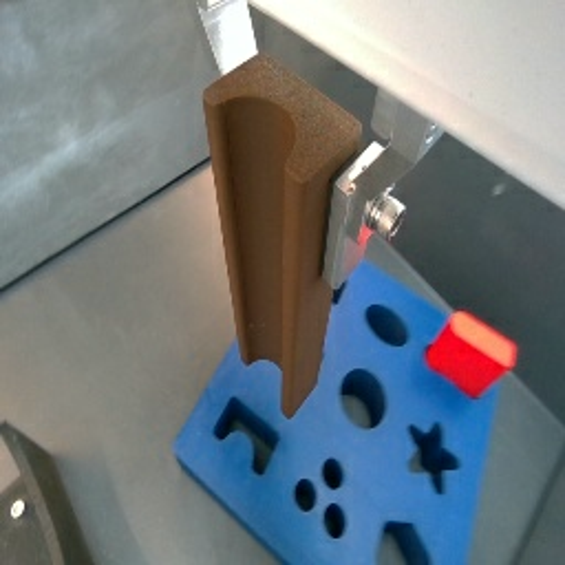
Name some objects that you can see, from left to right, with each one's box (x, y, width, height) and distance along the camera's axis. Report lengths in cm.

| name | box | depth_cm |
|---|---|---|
| blue shape sorting board | [174, 263, 323, 302] | 29.5 |
| red block | [426, 311, 90, 86] | 29.2 |

